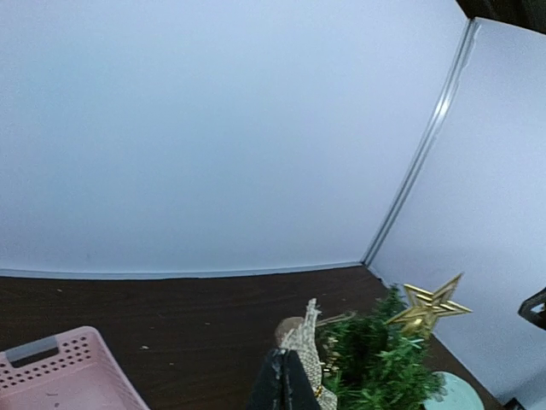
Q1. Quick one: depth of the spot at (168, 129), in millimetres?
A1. around 479 millimetres

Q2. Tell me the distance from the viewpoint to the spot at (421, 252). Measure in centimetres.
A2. around 84.2 centimetres

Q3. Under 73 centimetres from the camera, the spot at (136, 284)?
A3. yes

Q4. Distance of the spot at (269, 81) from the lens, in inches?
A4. around 20.6 inches

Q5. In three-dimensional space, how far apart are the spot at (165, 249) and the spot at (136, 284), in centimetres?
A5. around 10.3 centimetres

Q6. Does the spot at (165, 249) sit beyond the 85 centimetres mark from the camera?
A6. no

